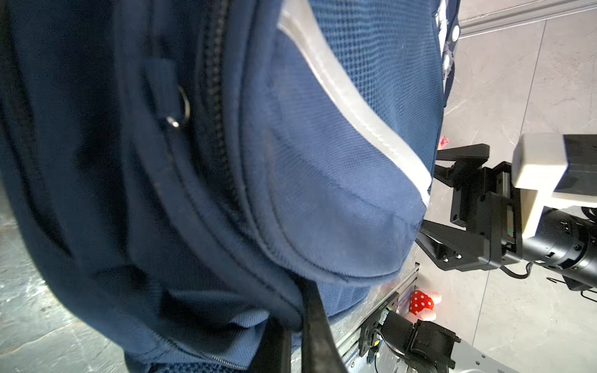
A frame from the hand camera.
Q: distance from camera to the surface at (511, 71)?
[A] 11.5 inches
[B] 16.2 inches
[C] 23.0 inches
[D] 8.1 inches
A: C
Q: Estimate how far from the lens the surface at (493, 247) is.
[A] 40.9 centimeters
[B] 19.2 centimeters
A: B
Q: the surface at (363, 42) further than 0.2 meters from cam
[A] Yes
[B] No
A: B
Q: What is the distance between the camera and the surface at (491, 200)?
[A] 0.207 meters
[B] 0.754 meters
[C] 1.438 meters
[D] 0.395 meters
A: A
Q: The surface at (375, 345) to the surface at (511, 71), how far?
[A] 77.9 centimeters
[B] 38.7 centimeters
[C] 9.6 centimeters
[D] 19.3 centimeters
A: A
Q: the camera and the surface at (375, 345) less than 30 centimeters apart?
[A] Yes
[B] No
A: B
